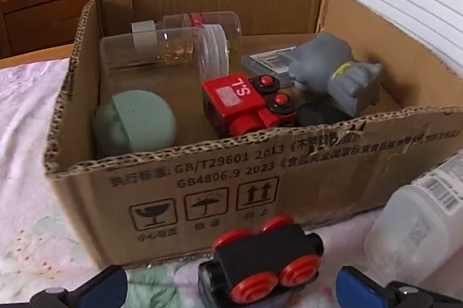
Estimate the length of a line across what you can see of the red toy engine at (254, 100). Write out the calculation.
Real size ≈ 5.3 cm
Endpoints: (204, 111), (286, 94)
Size in pixels = √((286 − 204)² + (111 − 94)²) = 84 px
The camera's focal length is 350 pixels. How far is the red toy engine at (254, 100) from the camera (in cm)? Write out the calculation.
Distance from the camera = focal length × real size / size in pixels = 350 × 5.3 / 84 = 22.1 cm
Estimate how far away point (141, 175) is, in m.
0.132
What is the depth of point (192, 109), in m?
0.249
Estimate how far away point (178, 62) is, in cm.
27.0
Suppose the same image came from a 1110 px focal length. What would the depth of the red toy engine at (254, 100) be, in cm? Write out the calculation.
Distance from the camera = focal length × real size / size in pixels = 1110 × 5.3 / 84 = 70.0 cm
